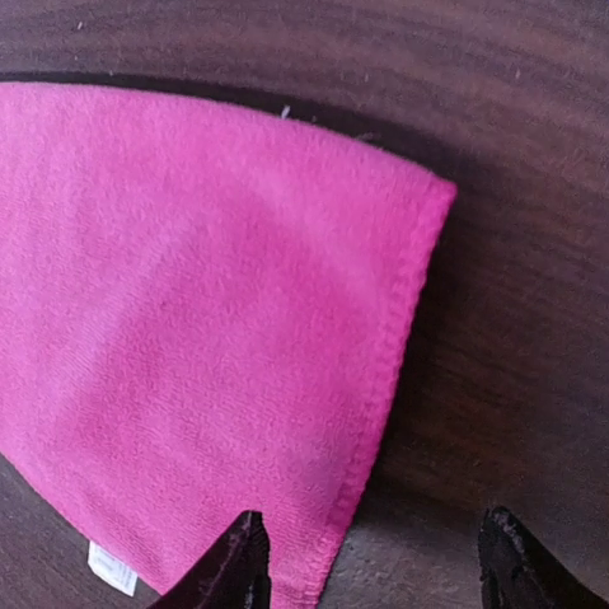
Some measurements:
Estimate the straight-line distance from the gripper tips to the pink towel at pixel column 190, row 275.
(1) 7.7cm
(2) 4.2cm
(3) 14.2cm
Answer:
1
Are my fingertips within 20cm of the small white label?
(1) No
(2) Yes
Answer:
2
